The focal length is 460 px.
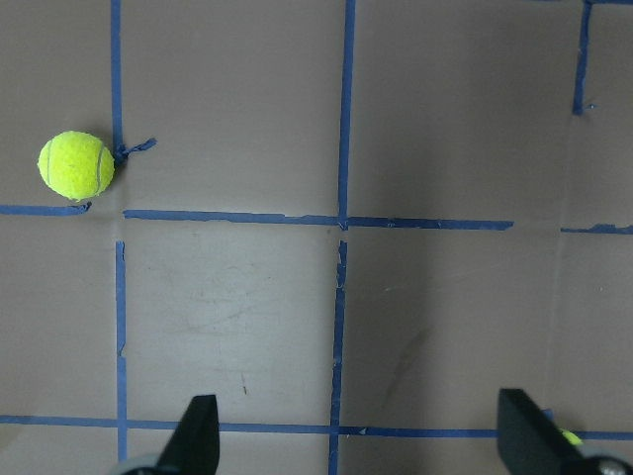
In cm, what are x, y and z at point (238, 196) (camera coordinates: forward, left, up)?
(49.0, 8.8, 4.3)

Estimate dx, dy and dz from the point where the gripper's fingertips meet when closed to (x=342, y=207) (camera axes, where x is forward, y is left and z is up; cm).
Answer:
(33.1, -1.2, 9.0)

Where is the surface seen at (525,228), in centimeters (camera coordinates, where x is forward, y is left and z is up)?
(49.5, -22.2, 0.9)

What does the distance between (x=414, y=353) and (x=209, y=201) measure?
0.926 ft

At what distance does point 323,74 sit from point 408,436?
0.413m

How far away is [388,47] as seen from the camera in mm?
471

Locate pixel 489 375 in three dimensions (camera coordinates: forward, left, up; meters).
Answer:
(0.516, -0.190, -0.157)

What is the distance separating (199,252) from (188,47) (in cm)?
21.3

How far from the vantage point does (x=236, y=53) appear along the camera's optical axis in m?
0.471

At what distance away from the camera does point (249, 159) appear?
48.5 centimetres

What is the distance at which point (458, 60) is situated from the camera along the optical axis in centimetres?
47.3

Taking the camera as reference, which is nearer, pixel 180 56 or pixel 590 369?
pixel 180 56

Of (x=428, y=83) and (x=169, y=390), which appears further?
(x=169, y=390)

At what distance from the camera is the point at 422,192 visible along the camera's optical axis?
49.0 cm

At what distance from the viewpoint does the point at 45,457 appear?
0.527 metres

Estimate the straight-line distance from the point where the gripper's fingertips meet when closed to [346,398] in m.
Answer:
0.380

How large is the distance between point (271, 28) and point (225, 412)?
0.421 m

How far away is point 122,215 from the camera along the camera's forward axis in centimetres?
49.2

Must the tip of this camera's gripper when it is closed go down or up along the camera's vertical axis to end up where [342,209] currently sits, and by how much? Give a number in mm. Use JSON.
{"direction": "up", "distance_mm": 88}

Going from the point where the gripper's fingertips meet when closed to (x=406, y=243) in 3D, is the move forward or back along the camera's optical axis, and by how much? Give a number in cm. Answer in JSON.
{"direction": "forward", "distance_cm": 33.7}

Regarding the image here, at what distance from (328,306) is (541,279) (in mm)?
236

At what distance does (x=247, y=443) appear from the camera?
52.6cm

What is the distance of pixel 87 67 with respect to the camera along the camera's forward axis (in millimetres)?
472

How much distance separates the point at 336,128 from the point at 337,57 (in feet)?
0.233
